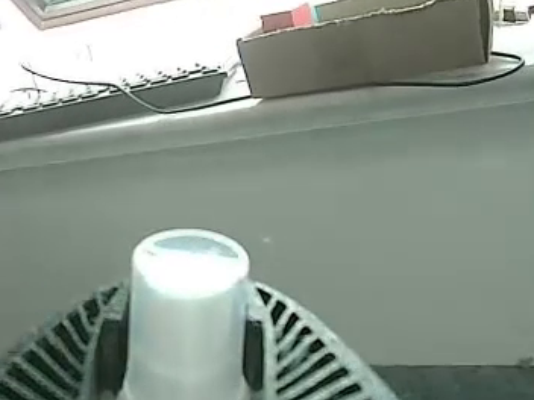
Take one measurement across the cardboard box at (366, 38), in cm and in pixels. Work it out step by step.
Physical size ≈ 17.5 cm
Edges: (243, 64), (492, 12)
Apparent size = √((492 − 243)² + (64 − 12)²) = 254 px
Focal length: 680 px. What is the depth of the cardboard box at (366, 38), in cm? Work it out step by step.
Distance = focal length × physical size / apparent size = 680 × 17.5 / 254 = 46.9 cm
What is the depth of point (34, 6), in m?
1.038
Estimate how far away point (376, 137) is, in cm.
52.9
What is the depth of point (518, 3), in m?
0.573
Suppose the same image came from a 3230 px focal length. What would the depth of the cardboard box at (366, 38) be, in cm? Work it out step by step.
Distance = focal length × physical size / apparent size = 3230 × 17.5 / 254 = 222.5 cm
